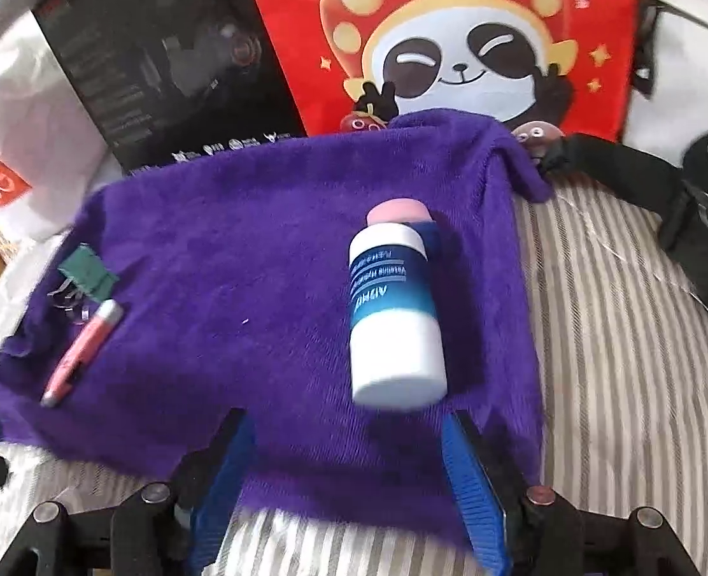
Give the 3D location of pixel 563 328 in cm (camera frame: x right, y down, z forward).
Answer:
(9.9, 1.8, 16.5)

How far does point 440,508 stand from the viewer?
0.126 meters

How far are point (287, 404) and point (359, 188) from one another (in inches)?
5.54

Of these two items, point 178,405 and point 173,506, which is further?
point 178,405

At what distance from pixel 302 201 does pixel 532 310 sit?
0.513 feet

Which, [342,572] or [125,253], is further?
[125,253]

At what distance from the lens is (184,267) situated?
24.3 cm

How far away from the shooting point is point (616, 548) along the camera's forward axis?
0.055 m

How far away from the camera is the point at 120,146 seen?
318 mm

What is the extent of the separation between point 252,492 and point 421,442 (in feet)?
0.242

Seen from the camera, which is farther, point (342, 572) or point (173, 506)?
point (342, 572)

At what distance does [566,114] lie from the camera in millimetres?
208

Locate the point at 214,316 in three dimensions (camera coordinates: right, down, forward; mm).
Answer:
(-79, 15, 211)

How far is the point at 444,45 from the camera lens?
0.632 feet

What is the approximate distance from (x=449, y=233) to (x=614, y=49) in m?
0.162

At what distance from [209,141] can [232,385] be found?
0.223 meters

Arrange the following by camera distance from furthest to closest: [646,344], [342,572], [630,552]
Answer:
[646,344] → [342,572] → [630,552]

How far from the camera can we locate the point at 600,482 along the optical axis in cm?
11.9

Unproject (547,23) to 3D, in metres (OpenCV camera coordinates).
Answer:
(0.110, -0.153, 0.166)

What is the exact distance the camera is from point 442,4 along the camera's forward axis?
174 millimetres

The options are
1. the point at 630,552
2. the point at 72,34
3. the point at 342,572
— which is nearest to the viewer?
the point at 630,552

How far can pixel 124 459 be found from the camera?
0.163 metres

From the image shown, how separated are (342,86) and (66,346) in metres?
0.269
